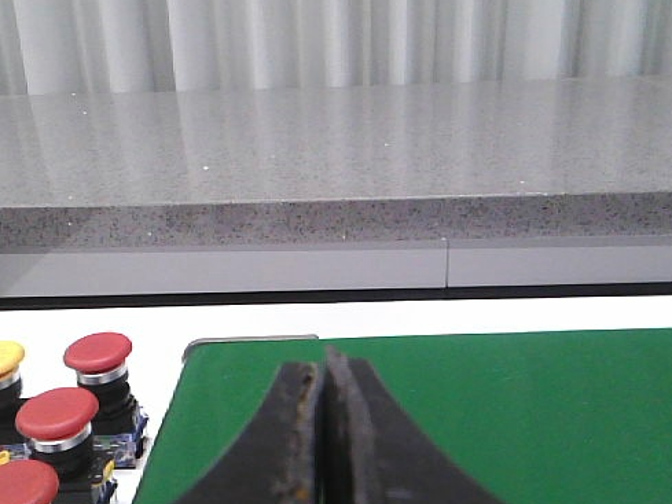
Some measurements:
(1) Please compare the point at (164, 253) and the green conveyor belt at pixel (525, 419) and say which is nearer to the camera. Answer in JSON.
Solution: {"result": "green conveyor belt at pixel (525, 419)"}
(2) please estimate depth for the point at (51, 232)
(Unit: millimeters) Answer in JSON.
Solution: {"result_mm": 576}
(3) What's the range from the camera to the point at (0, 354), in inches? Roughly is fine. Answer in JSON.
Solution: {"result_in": 15}
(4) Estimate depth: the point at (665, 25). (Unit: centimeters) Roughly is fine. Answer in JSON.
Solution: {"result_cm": 113}
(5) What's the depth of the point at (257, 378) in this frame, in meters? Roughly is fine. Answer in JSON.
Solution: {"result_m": 0.36}
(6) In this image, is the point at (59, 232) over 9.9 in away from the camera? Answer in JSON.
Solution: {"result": true}
